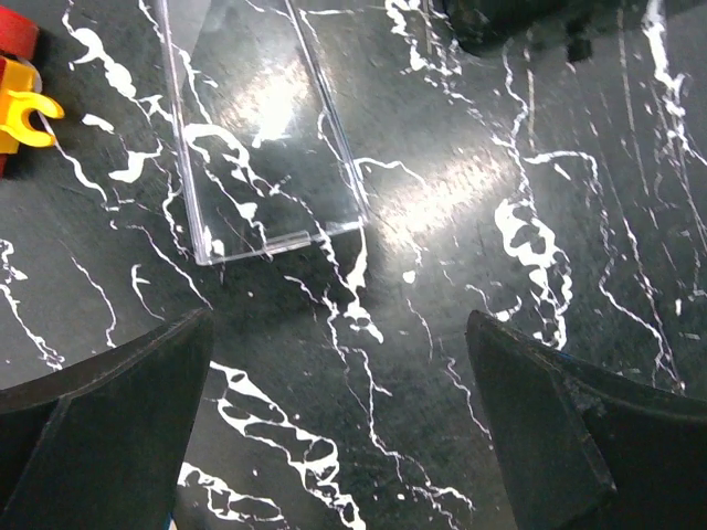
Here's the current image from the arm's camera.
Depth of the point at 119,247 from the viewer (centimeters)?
18.6 cm
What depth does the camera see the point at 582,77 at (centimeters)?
20.0 cm
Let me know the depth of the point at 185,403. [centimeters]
12.3 cm
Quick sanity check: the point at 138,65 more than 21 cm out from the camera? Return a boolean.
False
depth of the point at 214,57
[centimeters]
17.3 cm
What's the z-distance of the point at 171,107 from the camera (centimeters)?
17.5 cm
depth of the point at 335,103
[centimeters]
18.5 cm
